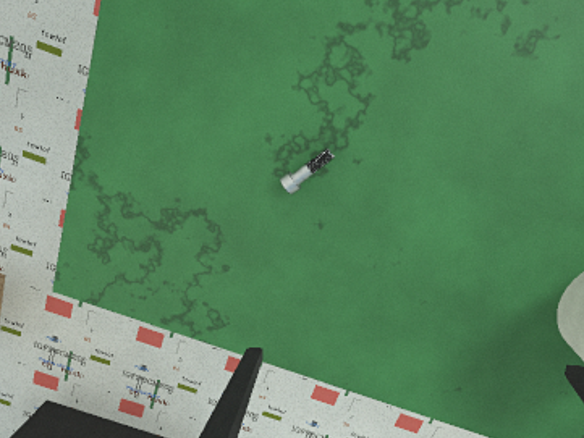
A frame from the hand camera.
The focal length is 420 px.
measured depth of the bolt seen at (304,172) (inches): 9.4
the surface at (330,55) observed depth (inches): 9.0
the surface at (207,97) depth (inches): 9.6
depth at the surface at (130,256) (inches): 10.9
